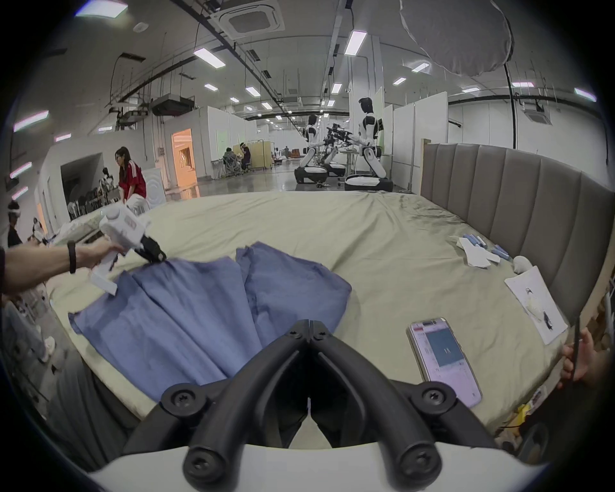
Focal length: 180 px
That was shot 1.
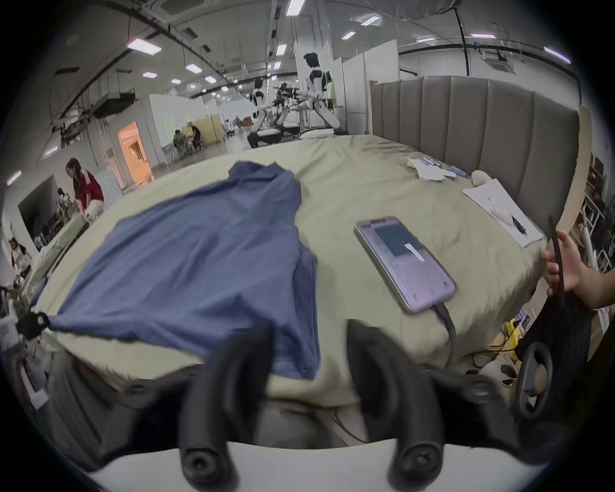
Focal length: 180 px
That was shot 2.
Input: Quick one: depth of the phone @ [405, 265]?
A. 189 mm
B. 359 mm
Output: A.
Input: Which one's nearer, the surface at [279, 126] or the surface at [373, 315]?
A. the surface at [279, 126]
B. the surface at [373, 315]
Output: B.
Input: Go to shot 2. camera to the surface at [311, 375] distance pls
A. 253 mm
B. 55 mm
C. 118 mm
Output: C.
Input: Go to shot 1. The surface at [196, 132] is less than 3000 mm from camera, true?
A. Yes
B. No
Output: B.
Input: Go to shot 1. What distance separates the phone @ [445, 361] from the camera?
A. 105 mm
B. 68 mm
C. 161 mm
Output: C.
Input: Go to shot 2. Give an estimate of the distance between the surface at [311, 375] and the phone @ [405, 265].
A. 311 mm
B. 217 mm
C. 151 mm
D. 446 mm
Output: C.
